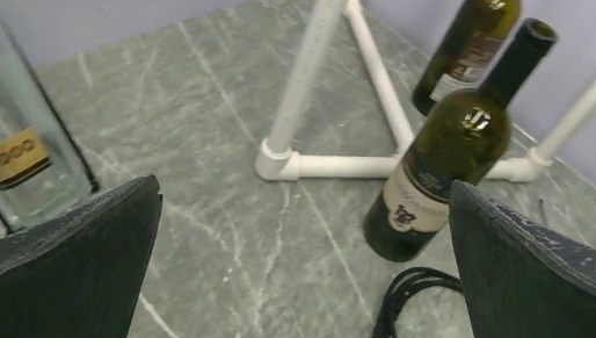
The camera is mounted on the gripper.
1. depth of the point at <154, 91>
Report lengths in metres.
The camera is 0.614 metres from the point at <154, 91>.
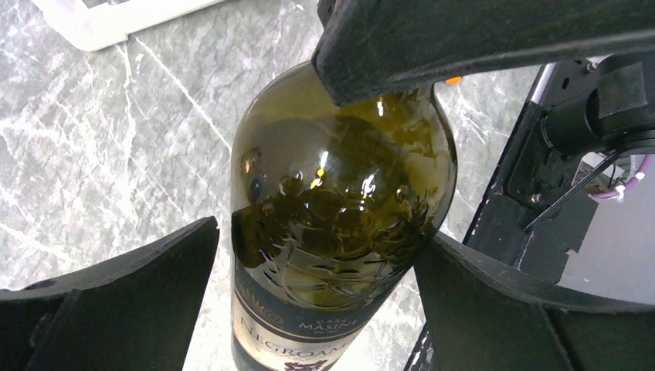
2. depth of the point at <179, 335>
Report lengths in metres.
The camera is 0.112 metres from the point at <179, 335>.
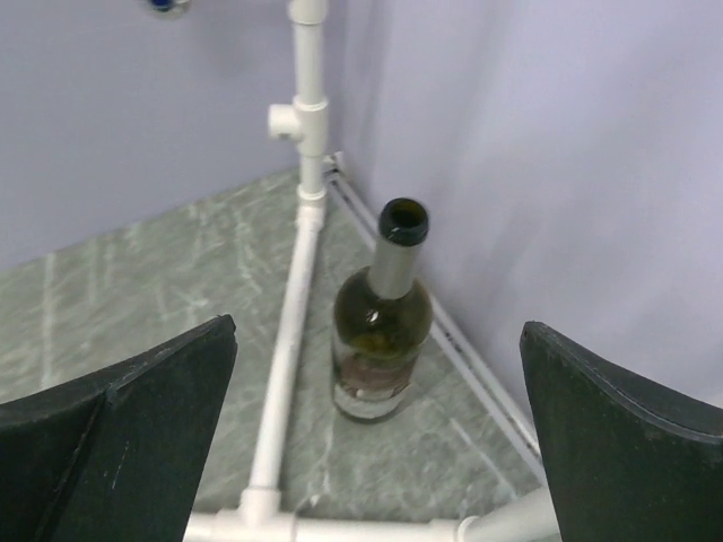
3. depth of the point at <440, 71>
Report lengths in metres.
The camera is 0.440 metres from the point at <440, 71>.
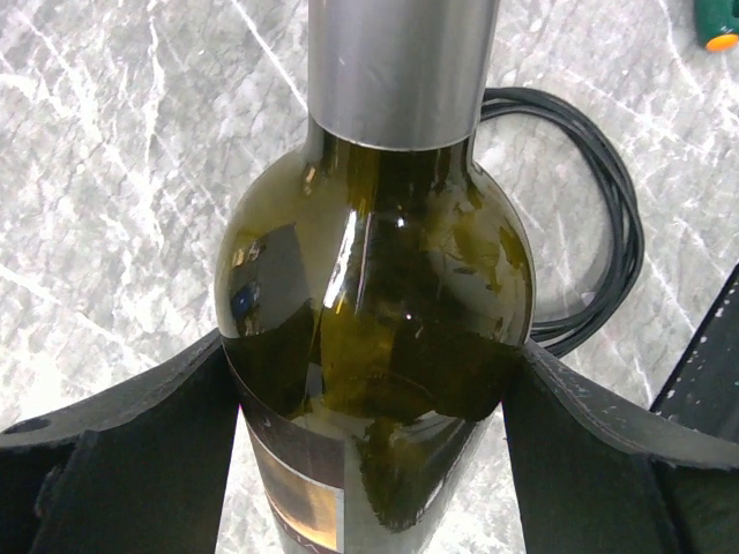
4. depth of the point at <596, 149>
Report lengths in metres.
The camera is 0.291 metres from the point at <596, 149>.
